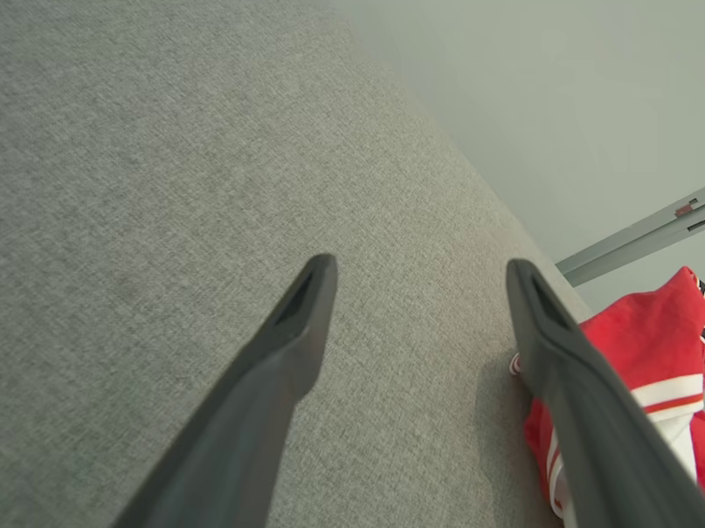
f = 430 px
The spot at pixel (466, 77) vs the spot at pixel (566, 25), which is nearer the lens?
spot at pixel (566, 25)
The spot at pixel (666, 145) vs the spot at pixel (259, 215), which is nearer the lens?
spot at pixel (259, 215)
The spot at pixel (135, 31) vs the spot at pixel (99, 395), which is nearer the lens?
spot at pixel (99, 395)
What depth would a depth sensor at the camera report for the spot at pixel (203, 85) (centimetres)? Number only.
19.2
